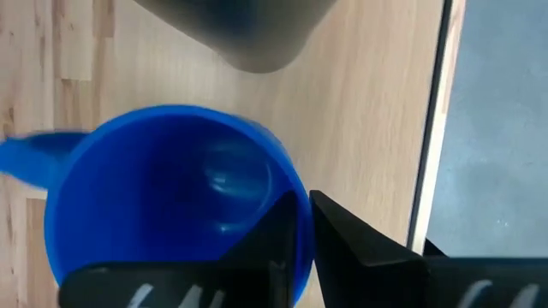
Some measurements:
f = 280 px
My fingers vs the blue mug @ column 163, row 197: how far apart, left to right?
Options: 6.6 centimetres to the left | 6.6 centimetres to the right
6.6 centimetres to the left
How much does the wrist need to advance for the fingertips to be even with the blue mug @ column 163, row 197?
1.9 centimetres
